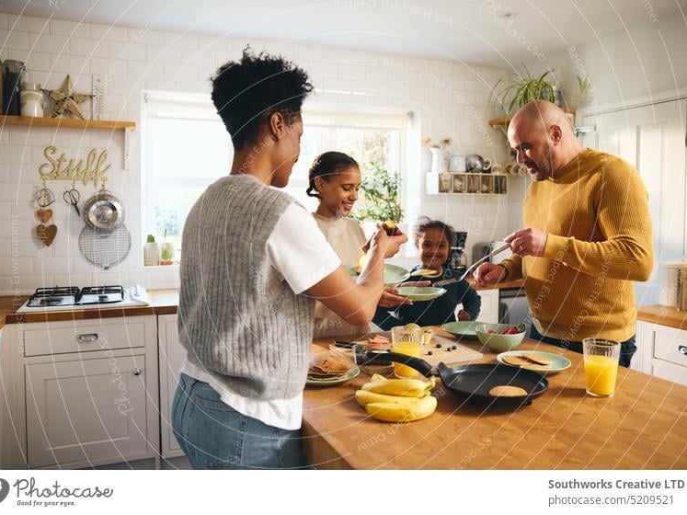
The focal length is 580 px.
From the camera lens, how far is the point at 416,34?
3.21 metres

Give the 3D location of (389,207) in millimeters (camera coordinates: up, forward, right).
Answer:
(330, 3825, 303)

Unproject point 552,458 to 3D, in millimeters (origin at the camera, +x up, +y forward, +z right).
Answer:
(-345, 1001, 358)

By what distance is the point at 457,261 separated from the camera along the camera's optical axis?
3.99 m

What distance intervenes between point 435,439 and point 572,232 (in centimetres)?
111

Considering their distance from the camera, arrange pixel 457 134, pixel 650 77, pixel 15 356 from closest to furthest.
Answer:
1. pixel 15 356
2. pixel 650 77
3. pixel 457 134

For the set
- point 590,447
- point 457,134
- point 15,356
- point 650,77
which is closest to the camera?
point 590,447

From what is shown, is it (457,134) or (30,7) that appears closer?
(30,7)

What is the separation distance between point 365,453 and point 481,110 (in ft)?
11.4

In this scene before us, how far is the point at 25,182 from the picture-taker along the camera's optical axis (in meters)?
2.95

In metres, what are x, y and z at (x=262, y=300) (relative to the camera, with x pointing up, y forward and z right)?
(-0.08, 1.04, -0.14)

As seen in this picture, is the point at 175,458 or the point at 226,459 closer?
the point at 226,459

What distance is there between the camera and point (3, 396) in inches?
92.3

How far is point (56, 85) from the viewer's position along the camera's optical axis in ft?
9.74

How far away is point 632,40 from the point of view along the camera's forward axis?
3223 millimetres

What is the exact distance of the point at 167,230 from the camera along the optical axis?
338 cm

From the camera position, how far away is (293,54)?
3453 millimetres

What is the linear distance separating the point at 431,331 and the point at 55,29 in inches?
97.6

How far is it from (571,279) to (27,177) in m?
2.63

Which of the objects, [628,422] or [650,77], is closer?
[628,422]

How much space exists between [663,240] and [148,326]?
107 inches

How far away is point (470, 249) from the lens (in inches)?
164

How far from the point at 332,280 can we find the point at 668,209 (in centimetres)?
277
